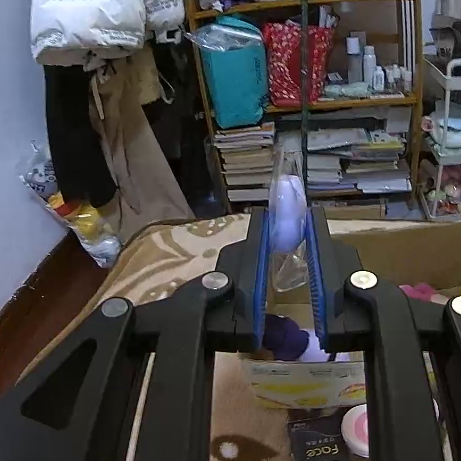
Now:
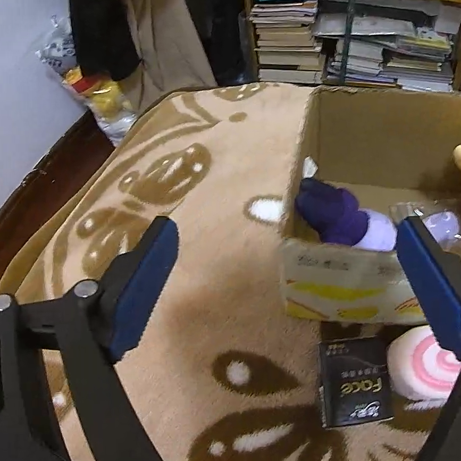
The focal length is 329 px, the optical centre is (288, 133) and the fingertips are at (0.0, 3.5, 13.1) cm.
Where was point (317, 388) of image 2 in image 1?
[289, 454]
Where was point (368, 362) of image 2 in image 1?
[325, 434]
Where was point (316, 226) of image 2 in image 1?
[269, 347]
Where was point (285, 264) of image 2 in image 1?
[247, 372]
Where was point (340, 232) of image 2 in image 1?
[288, 348]
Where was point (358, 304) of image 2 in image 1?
[310, 395]
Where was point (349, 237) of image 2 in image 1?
[295, 351]
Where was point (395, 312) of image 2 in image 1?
[339, 397]
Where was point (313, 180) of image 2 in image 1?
[265, 313]
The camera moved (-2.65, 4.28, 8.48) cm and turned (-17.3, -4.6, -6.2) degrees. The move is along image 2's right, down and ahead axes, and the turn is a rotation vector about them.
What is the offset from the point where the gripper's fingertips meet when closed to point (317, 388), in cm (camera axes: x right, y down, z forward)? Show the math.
Same point in image 1: (289, 454)
Lens distortion: too large to triangulate
Depth by eye ≈ 17.5 cm
Right of the camera ≈ 2.0 cm
Down from the camera ≈ 17.5 cm
Offset = (right, down, depth) − fingertips = (2.0, 17.5, 17.5) − (0.0, 3.5, 13.1) = (2.0, 14.0, 4.4) cm
Would the fingertips close on that exact spot? no
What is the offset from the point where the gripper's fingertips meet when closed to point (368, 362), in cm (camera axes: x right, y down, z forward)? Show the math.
Same point in image 1: (325, 434)
Lens distortion: too large to triangulate
Depth by eye ≈ 17.0 cm
Right of the camera ≈ 5.2 cm
Down from the camera ≈ 14.9 cm
Offset = (right, down, depth) − fingertips = (5.2, 14.9, 17.0) − (0.0, 3.5, 13.1) = (5.2, 11.4, 3.9) cm
Would the fingertips close on that exact spot? no
